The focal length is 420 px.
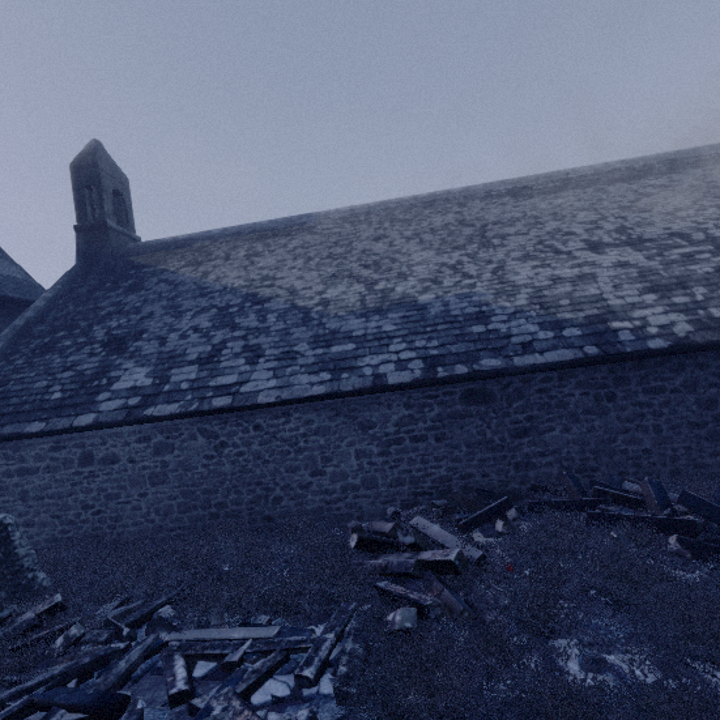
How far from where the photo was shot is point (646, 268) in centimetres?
958

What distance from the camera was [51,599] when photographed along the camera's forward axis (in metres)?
5.90

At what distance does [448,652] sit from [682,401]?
22.5ft

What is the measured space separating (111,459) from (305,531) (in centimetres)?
461

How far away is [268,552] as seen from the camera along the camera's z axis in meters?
7.01

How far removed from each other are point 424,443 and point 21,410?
29.8ft

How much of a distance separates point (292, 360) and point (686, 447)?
7940 mm

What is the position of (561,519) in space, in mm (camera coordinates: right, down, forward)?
(3338, 2654, 6869)

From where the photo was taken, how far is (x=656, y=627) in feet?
13.2

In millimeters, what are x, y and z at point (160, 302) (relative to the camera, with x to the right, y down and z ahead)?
(-5776, -1644, 12115)

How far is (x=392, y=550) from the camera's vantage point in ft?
21.7

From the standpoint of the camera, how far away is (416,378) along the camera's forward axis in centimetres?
816

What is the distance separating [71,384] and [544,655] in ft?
35.2

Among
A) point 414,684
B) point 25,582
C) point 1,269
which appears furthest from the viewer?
point 1,269

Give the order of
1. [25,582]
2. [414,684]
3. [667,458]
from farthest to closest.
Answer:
[667,458], [25,582], [414,684]

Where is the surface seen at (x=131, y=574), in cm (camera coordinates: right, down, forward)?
(-385, 361, 692)

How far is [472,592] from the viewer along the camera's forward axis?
5257mm

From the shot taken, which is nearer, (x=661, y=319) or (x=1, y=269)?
(x=661, y=319)

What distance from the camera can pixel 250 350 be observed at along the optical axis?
9.73 metres

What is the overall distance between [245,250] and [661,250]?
38.2 ft

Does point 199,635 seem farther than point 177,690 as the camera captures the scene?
Yes

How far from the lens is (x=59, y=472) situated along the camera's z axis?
9.00 meters
